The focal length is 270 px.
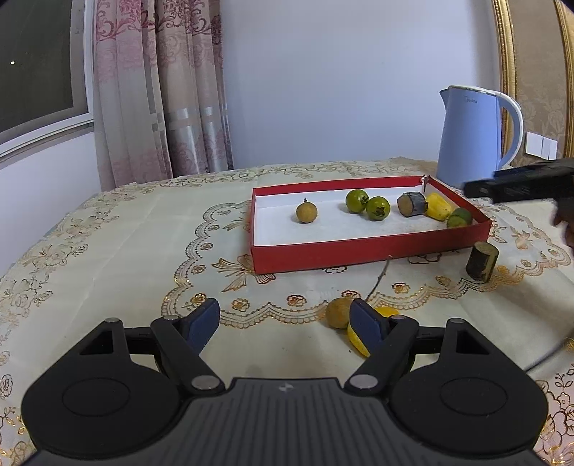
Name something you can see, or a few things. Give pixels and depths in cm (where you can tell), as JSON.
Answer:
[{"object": "cream lace cloth", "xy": [125, 251]}, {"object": "blue electric kettle", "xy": [471, 138], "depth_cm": 44.6}, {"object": "thin twig", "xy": [378, 281], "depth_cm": 26.5}, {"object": "curtain", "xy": [161, 89], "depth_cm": 78.3}, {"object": "shallow red box", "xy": [366, 247], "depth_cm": 27.7}, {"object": "brown longan", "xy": [337, 312], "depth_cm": 20.6}]

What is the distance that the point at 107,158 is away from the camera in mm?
772

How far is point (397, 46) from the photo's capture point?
874mm

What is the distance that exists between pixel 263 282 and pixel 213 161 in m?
0.97

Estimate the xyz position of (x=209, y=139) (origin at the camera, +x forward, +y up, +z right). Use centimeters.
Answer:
(108.1, 40.5, -33.1)

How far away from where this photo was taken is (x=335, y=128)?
1176 mm

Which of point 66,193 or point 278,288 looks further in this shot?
point 66,193

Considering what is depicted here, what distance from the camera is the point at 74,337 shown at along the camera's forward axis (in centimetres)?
19.8

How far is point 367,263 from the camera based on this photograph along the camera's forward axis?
292mm

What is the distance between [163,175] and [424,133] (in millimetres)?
1085

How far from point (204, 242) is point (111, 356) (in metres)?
0.30

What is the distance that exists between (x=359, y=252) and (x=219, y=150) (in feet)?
3.31

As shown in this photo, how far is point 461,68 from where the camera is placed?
0.78 metres

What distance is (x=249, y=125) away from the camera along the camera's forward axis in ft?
4.21

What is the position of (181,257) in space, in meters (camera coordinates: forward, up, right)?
(0.325, -0.031, -0.134)

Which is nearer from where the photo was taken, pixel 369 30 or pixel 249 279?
pixel 249 279

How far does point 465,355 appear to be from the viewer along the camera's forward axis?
0.06 meters

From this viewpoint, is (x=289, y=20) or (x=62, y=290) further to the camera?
(x=289, y=20)
